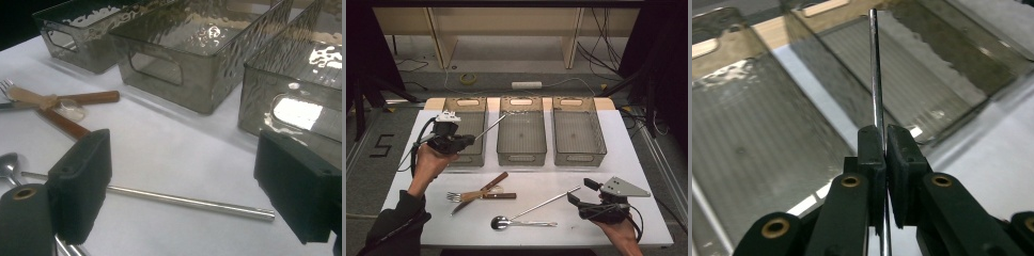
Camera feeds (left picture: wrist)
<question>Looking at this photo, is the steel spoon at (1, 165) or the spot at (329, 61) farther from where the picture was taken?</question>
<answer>The spot at (329, 61).</answer>
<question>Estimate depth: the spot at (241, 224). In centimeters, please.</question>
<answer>18 cm.</answer>
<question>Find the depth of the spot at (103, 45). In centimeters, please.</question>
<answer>35 cm.</answer>
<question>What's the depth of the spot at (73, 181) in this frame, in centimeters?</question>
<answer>7 cm.</answer>
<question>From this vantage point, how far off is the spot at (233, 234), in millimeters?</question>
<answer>179 mm.</answer>
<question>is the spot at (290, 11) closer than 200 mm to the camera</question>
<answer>No.</answer>
